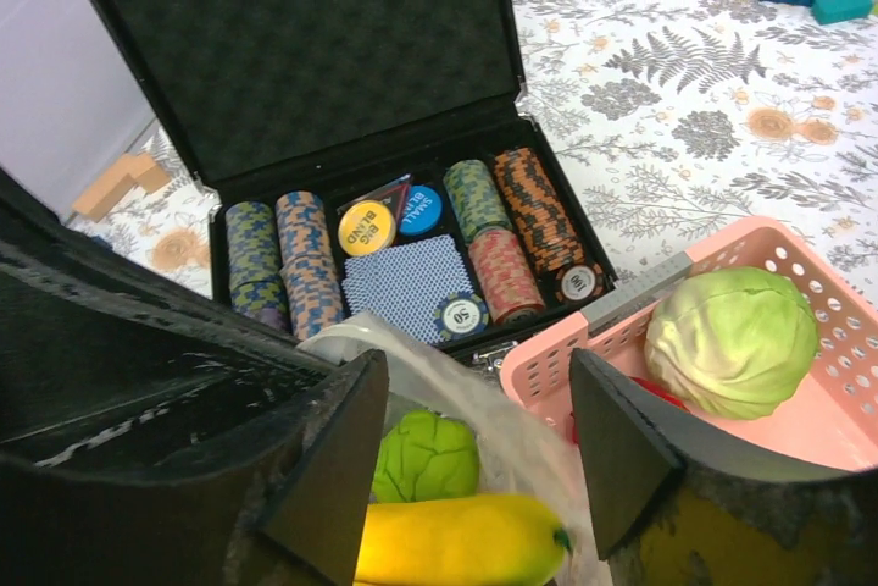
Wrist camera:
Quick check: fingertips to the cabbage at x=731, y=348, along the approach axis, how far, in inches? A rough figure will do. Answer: Close to 3 in.
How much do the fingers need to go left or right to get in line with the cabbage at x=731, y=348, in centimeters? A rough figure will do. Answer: That's 14 cm to the right.
